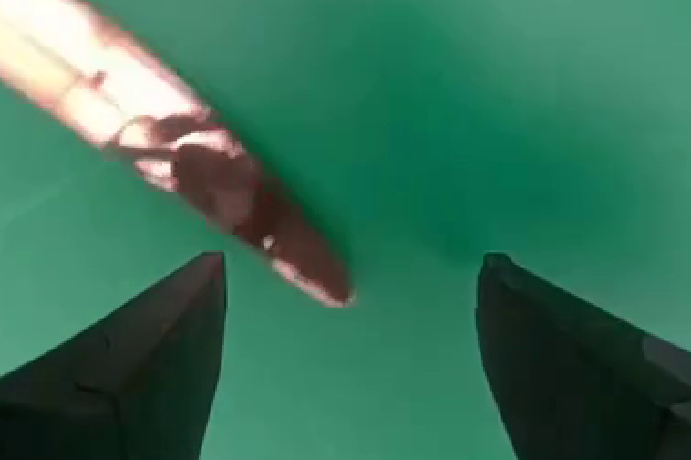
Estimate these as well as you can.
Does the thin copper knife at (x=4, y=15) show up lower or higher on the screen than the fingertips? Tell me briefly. In the shot, the thin copper knife at (x=4, y=15) appears higher than the fingertips.
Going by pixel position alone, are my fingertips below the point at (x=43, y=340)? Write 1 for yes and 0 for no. 0.
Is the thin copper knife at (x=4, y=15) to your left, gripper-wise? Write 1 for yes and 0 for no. 1
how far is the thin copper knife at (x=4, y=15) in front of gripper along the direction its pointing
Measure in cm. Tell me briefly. 2.4cm more.
